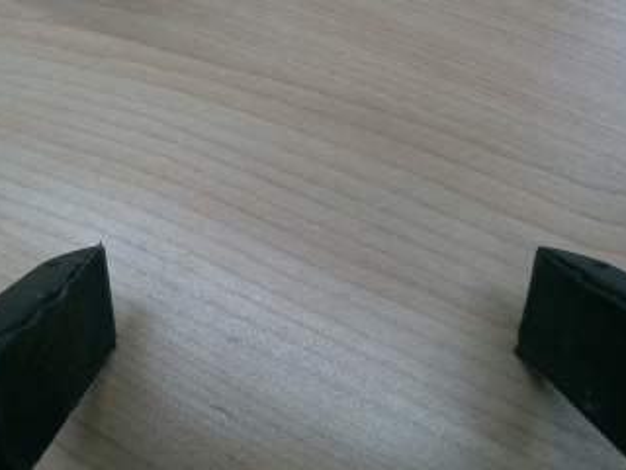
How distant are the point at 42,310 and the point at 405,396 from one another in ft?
0.238

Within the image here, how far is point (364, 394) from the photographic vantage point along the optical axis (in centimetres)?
9.3

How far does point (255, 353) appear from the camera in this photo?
0.095 metres

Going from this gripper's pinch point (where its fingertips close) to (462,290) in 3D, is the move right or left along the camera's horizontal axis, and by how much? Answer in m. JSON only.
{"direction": "right", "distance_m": 0.036}

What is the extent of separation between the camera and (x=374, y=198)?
0.115 meters

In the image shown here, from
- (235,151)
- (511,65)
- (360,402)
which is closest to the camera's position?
(360,402)

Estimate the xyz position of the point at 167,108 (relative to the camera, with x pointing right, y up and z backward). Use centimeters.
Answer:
(-4.4, 3.8, -12.5)

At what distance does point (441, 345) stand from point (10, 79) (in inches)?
5.84

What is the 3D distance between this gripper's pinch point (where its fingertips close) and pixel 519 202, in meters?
0.057

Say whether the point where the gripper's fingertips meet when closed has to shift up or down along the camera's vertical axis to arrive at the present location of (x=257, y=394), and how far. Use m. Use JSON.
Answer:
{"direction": "down", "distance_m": 0.028}

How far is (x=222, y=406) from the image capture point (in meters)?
0.090

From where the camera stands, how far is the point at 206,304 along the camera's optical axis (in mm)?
100

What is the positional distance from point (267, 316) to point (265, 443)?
1.06 inches

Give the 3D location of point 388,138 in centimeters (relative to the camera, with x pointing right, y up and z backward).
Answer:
(2.1, 2.8, -12.4)

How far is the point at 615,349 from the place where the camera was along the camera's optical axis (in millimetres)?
68

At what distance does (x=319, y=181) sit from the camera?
0.382 feet

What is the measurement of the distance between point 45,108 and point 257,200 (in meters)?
0.073

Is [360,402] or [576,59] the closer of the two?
[360,402]

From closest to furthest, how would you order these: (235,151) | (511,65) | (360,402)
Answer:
(360,402) < (235,151) < (511,65)

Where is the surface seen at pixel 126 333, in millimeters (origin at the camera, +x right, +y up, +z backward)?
(-43, -23, -95)

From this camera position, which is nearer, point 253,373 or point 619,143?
point 253,373

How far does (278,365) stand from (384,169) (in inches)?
2.35

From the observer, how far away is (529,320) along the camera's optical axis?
86 mm

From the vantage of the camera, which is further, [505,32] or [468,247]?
[505,32]

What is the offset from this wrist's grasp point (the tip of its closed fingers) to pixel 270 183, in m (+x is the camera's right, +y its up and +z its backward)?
(-0.011, 0.021, -0.003)

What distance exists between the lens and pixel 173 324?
0.318ft

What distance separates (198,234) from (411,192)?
0.188 ft
